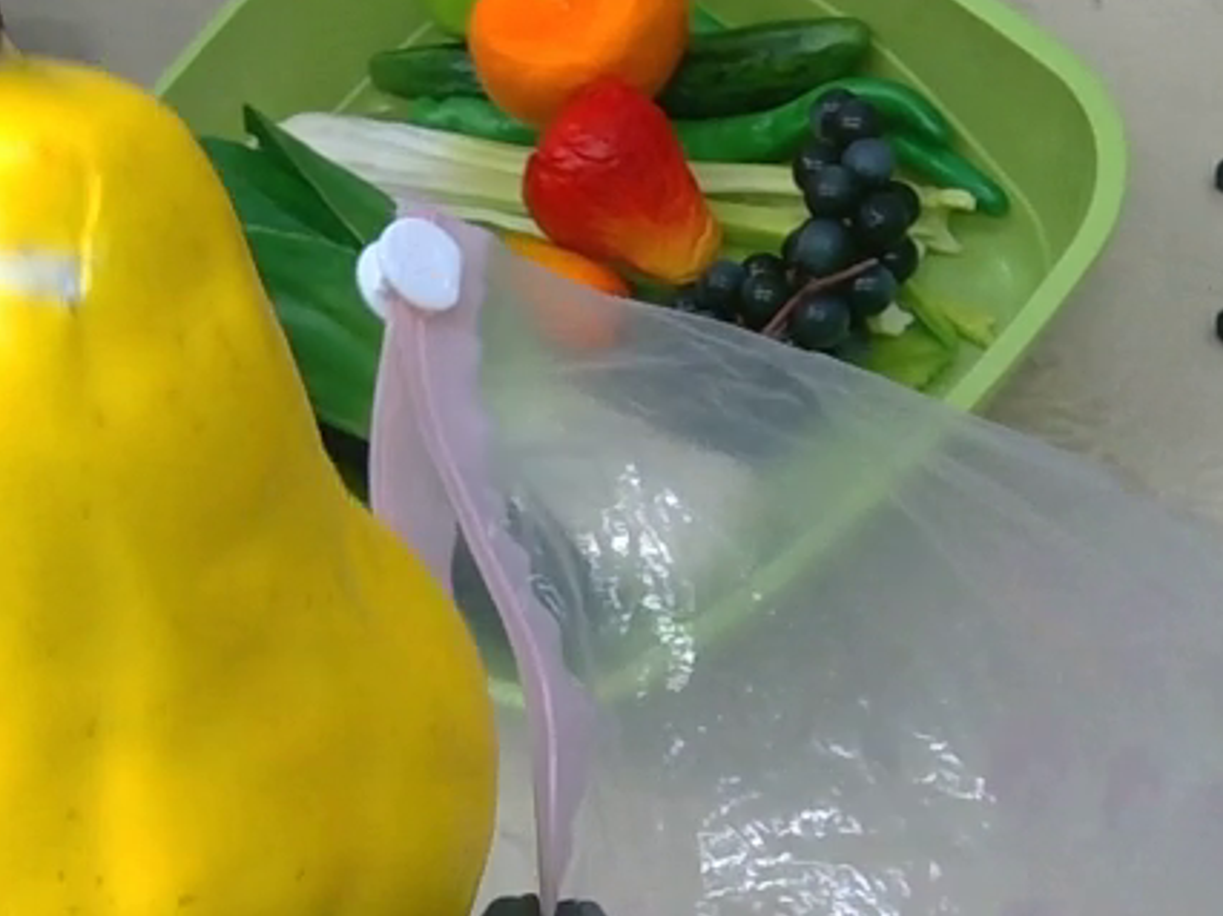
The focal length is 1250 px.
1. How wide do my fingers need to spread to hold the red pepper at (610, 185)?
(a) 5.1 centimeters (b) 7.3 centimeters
(a) 5.1 centimeters
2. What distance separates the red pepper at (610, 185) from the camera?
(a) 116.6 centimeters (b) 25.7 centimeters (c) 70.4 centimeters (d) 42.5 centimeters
(d) 42.5 centimeters
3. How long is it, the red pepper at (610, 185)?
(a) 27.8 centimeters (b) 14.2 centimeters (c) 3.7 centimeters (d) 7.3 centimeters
(d) 7.3 centimeters
